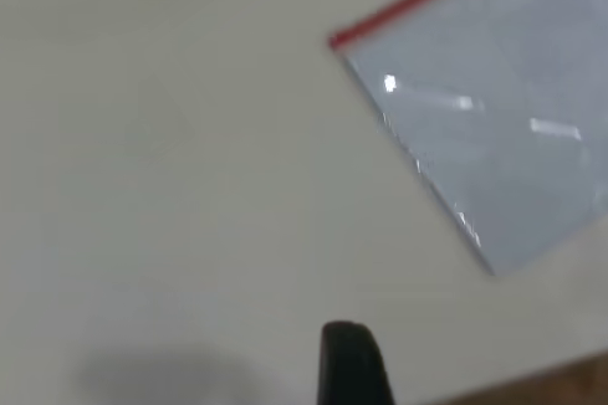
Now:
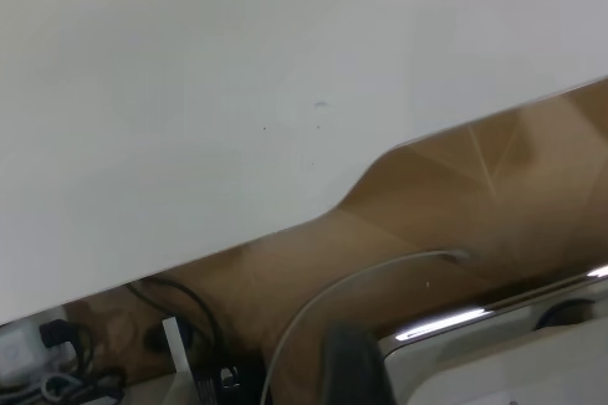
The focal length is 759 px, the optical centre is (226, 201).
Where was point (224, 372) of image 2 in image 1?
out of view
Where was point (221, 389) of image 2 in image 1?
out of view
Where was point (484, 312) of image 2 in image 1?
out of view
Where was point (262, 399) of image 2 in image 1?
out of view
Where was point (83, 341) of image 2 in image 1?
out of view
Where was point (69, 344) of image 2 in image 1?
out of view
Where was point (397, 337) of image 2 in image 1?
out of view
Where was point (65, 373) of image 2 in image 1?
out of view
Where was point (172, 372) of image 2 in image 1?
on the gripper
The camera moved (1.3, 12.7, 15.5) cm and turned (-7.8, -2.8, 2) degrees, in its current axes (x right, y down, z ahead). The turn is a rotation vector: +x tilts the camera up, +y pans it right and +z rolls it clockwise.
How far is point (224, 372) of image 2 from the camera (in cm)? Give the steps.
In image 1: out of view, so can't triangulate
Depth by eye: about 114.9 cm
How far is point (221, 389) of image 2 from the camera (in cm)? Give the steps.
In image 1: out of view, so can't triangulate
Depth by eye: about 113.4 cm
